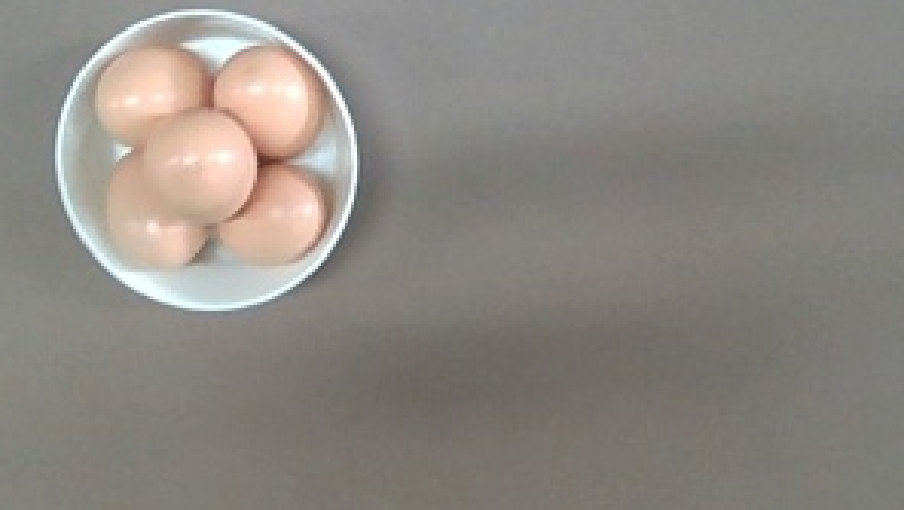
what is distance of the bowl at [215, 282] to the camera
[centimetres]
It's roughly 48.4 centimetres from the lens.
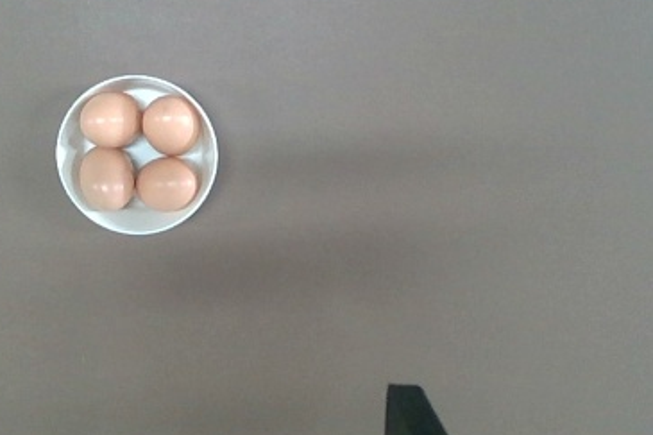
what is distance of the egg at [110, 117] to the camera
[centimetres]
It's roughly 50.3 centimetres from the lens.
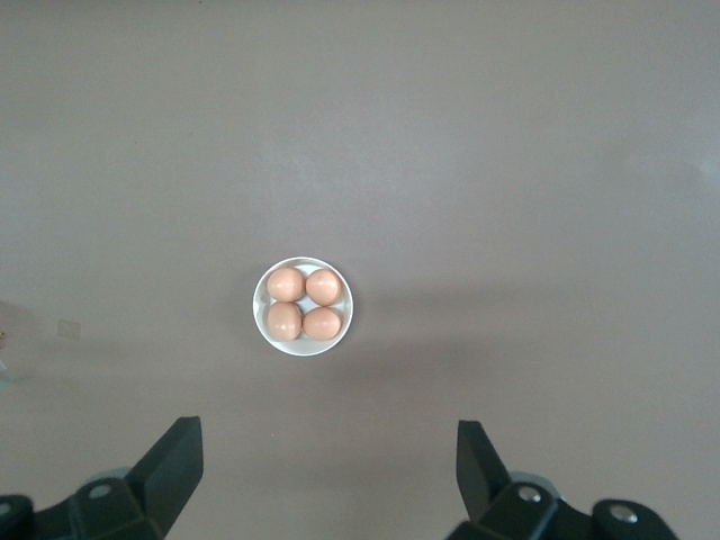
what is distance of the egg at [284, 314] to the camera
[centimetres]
It's roughly 51.8 centimetres from the lens.
